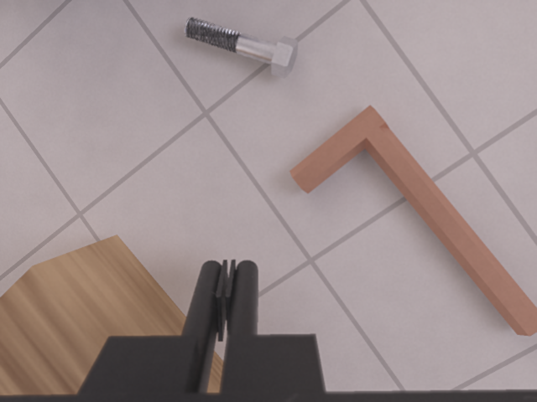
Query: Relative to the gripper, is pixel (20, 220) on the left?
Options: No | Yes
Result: Yes
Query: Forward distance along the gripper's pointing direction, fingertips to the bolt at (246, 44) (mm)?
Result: 21 millimetres
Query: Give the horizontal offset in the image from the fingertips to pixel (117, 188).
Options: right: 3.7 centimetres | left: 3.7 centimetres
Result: left: 3.7 centimetres
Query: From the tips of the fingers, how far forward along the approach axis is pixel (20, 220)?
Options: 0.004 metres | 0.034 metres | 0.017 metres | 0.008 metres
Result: 0.034 metres
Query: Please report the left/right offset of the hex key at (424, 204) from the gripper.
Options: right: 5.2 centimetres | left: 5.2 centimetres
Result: right: 5.2 centimetres
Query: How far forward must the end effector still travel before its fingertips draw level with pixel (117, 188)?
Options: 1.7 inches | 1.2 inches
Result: 1.2 inches
